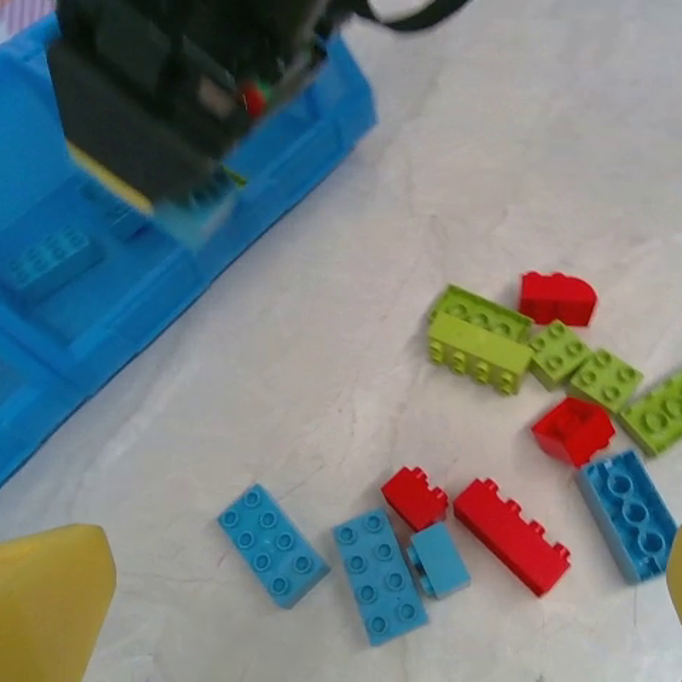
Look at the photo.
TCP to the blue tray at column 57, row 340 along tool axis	24.4 cm
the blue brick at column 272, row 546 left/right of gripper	Left
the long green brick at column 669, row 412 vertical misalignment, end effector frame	Down: 10.8 cm
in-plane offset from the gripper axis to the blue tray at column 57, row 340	Left: 20.5 cm / down: 7.8 cm
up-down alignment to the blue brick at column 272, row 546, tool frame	Down: 16.5 cm
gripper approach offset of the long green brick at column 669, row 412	20.7 cm
